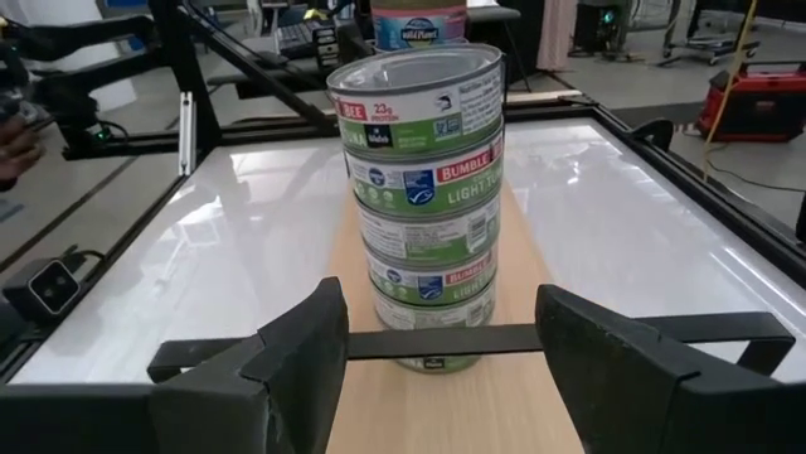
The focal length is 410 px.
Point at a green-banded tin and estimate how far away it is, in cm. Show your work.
Position in the image: (418, 188)
Opposite edges: (353, 186), (501, 168)
Apparent size = sqrt((501 - 353)^2 + (186 - 168)^2) = 149 px
Physical size: about 7.8 cm
Depth = focal length * physical size / apparent size = 410 * 7.8 / 149 = 21.5 cm
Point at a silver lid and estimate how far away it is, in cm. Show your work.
Position in the image: (401, 71)
Opposite edges: (327, 81), (498, 58)
Apparent size = sqrt((498 - 327)^2 + (81 - 58)^2) = 173 px
Physical size: about 8.6 cm
Depth = focal length * physical size / apparent size = 410 * 8.6 / 173 = 20.4 cm
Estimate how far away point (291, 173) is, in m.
0.662
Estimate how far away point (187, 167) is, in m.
0.692
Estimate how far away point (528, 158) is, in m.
0.647
